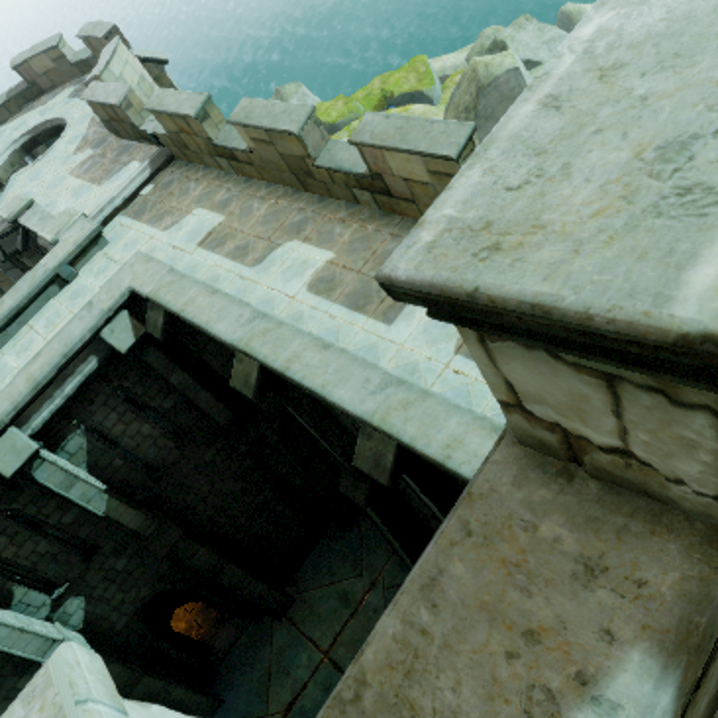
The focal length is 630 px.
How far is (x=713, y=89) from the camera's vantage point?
3.24 feet

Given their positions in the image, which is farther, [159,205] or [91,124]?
[91,124]

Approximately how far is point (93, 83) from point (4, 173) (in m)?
7.09

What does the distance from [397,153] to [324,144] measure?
262 centimetres

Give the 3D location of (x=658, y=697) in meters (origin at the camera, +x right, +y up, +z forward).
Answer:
(0.58, -0.65, 1.23)

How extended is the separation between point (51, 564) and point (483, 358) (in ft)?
51.8

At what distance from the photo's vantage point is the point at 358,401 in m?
8.83

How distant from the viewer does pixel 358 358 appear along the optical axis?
9.29 m

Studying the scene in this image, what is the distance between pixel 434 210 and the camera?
1.23 metres

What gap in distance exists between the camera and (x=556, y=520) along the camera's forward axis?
156cm

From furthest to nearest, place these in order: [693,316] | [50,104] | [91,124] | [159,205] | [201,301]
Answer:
[50,104] > [91,124] > [159,205] > [201,301] > [693,316]

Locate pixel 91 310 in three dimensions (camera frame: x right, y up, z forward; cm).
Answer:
(-555, 106, 1330)

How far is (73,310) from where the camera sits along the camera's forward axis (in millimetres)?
14793

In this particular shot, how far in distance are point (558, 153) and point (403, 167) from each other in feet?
31.4

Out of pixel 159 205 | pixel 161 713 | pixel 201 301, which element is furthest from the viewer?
pixel 159 205

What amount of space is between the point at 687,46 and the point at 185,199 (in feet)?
51.7

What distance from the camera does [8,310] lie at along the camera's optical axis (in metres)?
15.0

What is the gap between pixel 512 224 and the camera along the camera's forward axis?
1.06 metres

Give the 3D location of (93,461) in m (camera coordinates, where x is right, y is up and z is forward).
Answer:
(-5.91, -2.23, 14.54)

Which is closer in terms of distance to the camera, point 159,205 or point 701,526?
point 701,526

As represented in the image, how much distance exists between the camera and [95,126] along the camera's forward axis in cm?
2037

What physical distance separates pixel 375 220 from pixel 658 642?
1113 cm

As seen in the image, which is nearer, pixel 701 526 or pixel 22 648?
pixel 701 526
